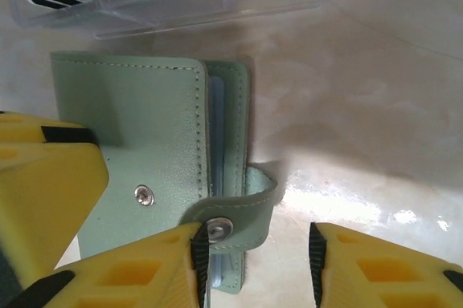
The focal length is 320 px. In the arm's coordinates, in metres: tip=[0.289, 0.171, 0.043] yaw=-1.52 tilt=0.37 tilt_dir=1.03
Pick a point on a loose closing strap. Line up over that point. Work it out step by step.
Loose closing strap: pixel (242, 216)
Going straight down, the gripper lands at: (276, 204)
Offset right in the picture ≈ -0.010 m
Offset up in the picture ≈ 0.000 m
Picture right, in the arm's axes = (cos(yaw), sin(yaw)) = (cos(-1.52), sin(-1.52)) = (0.051, -0.999)
Picture up, in the arm's axes = (-sin(yaw), cos(yaw)) = (0.999, 0.051)
Move = offset right × picture right + offset up × picture up = -0.010 × (0.051, -0.999) + 0.000 × (0.999, 0.051) = (-0.001, 0.010) m
Target = tip + move = (0.289, 0.171) + (-0.001, 0.010) = (0.288, 0.181) m
Distance to move = √((-0.001)² + 0.010²) = 0.010 m
Lined up before the move (within 0.02 m)? 0.010 < 0.02, so yes
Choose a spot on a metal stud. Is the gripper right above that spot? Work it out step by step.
Metal stud: pixel (143, 196)
Going straight down, the gripper lands at: (276, 204)
Offset right in the picture ≈ -0.052 m
Offset up in the picture ≈ -0.001 m
Picture right, in the arm's axes = (cos(yaw), sin(yaw)) = (cos(-1.52), sin(-1.52)) = (0.051, -0.999)
Picture up, in the arm's axes = (-sin(yaw), cos(yaw)) = (0.999, 0.051)
Move = offset right × picture right + offset up × picture up = -0.052 × (0.051, -0.999) + (-0.001) × (0.999, 0.051) = (-0.004, 0.052) m
Target = tip + move = (0.289, 0.171) + (-0.004, 0.052) = (0.285, 0.223) m
Distance to move = √((-0.004)² + 0.052²) = 0.052 m
Lined up (within 0.02 m)? 0.052 ≥ 0.02, so no
